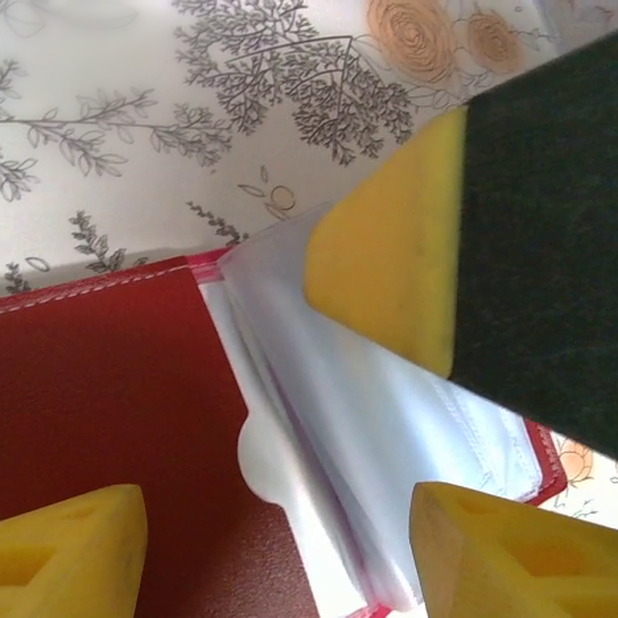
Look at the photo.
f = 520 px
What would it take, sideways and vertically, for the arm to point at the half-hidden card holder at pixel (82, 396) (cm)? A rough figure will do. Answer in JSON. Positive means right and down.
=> {"right_cm": -4, "down_cm": -1}
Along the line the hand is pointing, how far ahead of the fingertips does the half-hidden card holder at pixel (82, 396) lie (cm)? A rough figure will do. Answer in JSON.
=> {"result_cm": 2}
